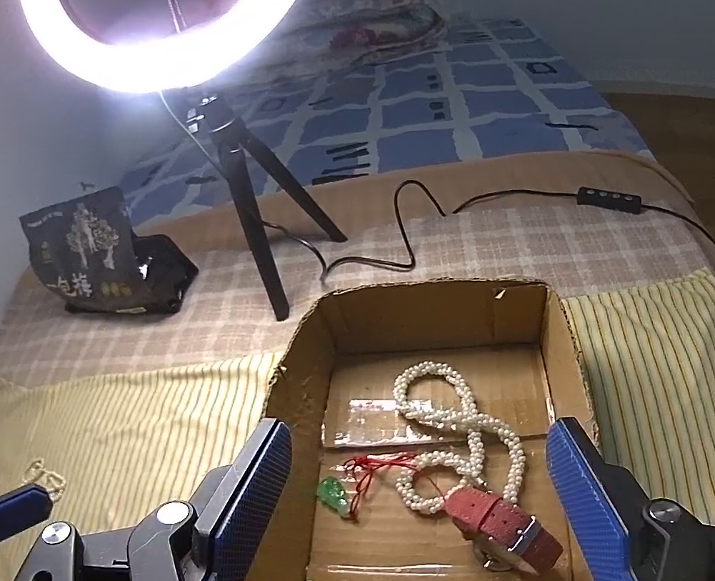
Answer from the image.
Q1. Which is farther away in this picture, the surface at (523, 28) or the surface at (218, 336)?
A1. surface at (523, 28)

Q2. If I'm looking through this camera, how far away is the surface at (707, 216) in cm? A rough figure will do. Just the number.
A2. 80

Q3. Measure how far the surface at (323, 79) and the surface at (628, 414) are from each other. Answer in cm. A rough figure will do. Just the number.
A3. 96

